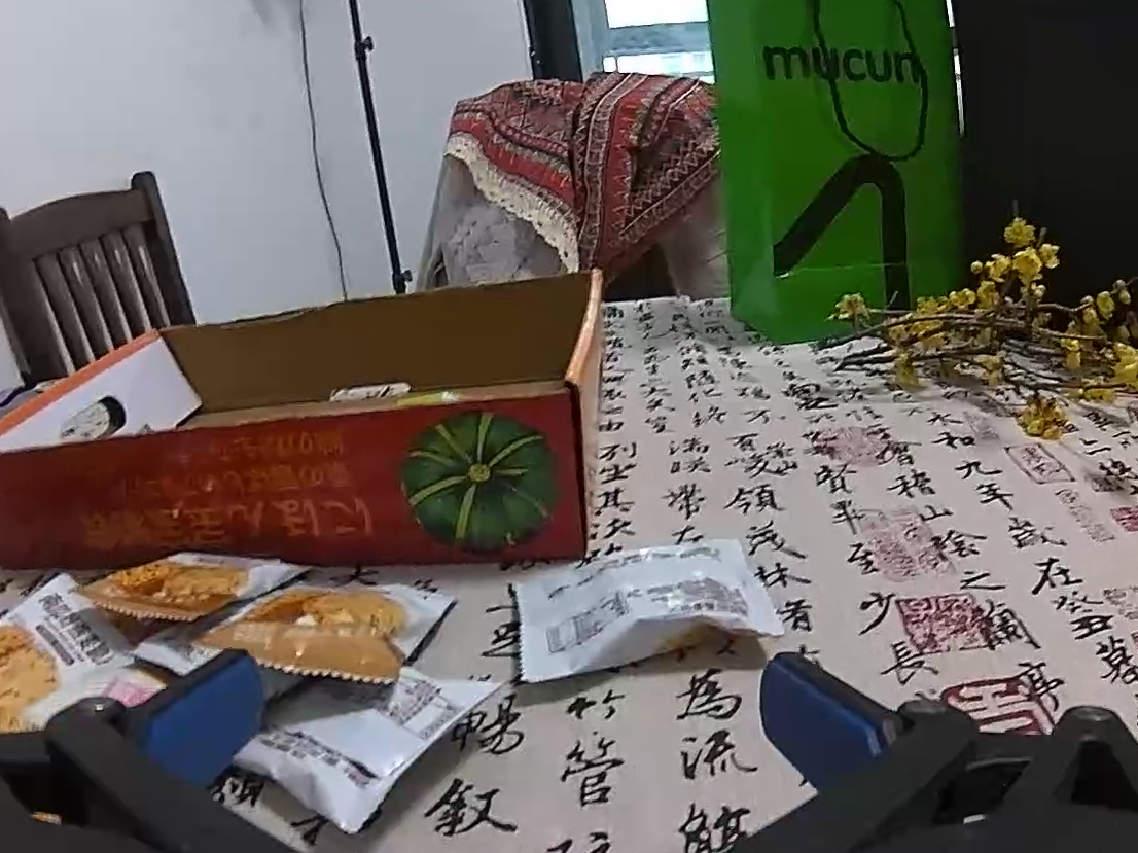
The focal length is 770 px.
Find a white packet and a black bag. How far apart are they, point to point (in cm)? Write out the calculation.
White packet: at (641, 605), depth: about 24.0 cm
Black bag: at (1119, 127), depth: about 35.1 cm
Offset across the image: about 45.7 cm
Depth offset = 35.1 - 24.0 = 11.1 cm
Distance = sqrt(offset across the image^2 + depth offset^2) = sqrt(45.7^2 + 11.1^2) = 47.0 cm
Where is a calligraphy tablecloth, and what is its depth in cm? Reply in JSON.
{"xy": [975, 579], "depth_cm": 24.7}
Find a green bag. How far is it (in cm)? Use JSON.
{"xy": [831, 147], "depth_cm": 46.4}
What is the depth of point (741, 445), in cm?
38.0
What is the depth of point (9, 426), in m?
0.377
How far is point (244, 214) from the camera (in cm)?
155.2
